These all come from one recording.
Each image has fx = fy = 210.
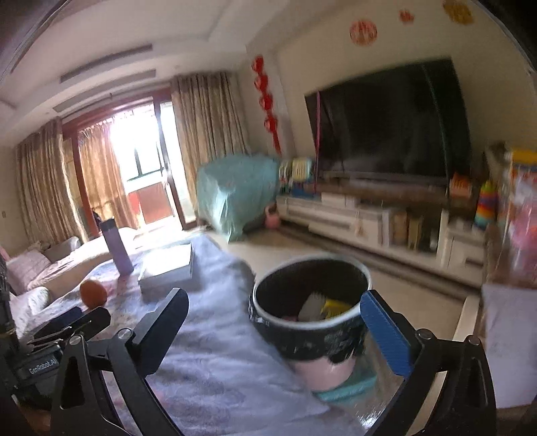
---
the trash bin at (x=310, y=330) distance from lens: 0.23m
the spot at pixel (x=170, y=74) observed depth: 1.81m
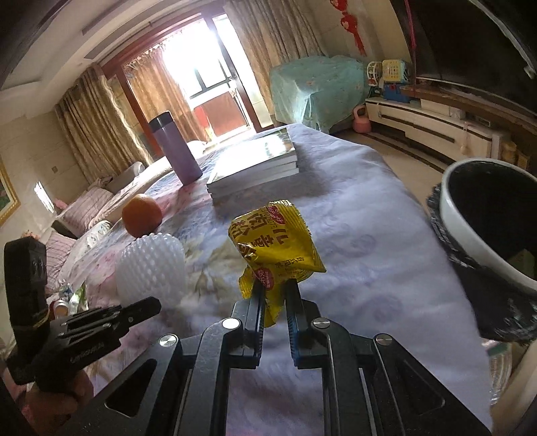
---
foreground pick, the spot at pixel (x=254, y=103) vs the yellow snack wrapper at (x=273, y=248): the yellow snack wrapper at (x=273, y=248)
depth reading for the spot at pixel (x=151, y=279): 0.14m
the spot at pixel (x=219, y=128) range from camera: 3.27m
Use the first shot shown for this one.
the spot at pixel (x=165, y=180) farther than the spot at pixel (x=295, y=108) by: 1.63m
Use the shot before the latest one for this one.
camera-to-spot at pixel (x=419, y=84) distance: 0.67m
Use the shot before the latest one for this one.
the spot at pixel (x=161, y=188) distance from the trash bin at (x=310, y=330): 3.88m
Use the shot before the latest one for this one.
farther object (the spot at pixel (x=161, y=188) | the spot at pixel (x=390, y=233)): the spot at pixel (x=161, y=188)
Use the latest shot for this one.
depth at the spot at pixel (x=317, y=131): 0.42m
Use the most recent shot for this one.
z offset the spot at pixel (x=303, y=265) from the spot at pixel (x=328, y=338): 0.04m
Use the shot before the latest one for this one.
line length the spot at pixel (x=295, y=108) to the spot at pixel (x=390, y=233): 1.46m
